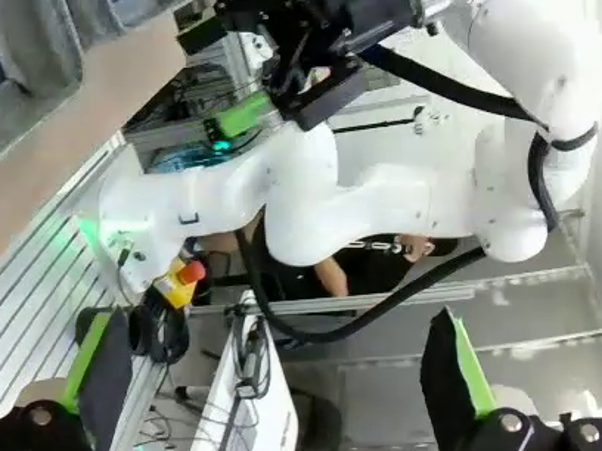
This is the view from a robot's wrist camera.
Let me know whether point [354, 408] is farther from the camera than 200 cm. Reply YES or NO.
=> YES.
farther from camera: point [362, 117] or point [369, 221]?
=> Point [362, 117].
distance from camera to point [348, 3]?
=> ~34.1 cm.
Work out whether point [207, 373] or point [281, 5] is the more distant one.
=> Point [207, 373].
Find the distance between point [512, 285] and the camera.
=> ~357.9 cm.
